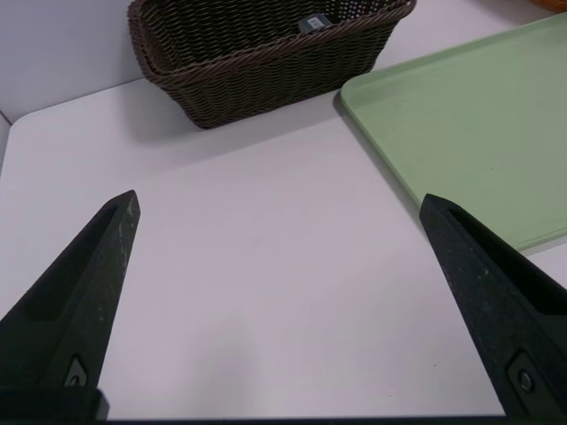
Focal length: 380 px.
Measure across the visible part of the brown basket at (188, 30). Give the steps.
Actual size ≈ 26.5 cm
Edge pixels: (139, 64), (373, 64)
Apparent size = 373 − 139 = 234 px
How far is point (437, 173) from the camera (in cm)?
36.5
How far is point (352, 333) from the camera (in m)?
0.290
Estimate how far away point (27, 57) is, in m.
0.496
